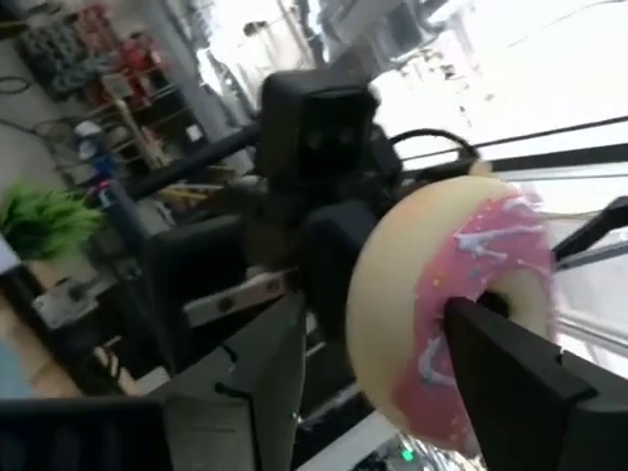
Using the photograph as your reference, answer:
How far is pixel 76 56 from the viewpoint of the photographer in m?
3.635

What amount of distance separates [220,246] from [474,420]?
0.113 m

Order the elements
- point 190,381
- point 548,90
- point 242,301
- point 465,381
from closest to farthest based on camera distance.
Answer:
point 190,381
point 465,381
point 242,301
point 548,90

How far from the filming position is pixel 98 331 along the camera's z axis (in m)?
0.652

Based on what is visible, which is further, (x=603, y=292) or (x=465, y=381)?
(x=603, y=292)

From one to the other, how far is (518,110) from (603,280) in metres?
1.217

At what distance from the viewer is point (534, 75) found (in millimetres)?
2063

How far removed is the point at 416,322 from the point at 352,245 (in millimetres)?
64

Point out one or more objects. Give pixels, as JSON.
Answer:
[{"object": "ring", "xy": [382, 295]}]

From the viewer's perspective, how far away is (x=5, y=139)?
313.5 cm

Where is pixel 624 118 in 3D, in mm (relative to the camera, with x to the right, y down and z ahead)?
(1341, -506, 1725)

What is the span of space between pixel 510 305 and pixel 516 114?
251.5 cm

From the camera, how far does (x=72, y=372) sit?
0.629 m

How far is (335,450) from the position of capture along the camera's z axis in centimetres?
78.2

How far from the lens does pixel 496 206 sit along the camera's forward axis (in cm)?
11.0

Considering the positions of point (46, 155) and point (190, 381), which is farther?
point (46, 155)

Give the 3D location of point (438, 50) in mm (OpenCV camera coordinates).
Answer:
(771, -1138, 2557)

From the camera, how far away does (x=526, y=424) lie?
68 millimetres
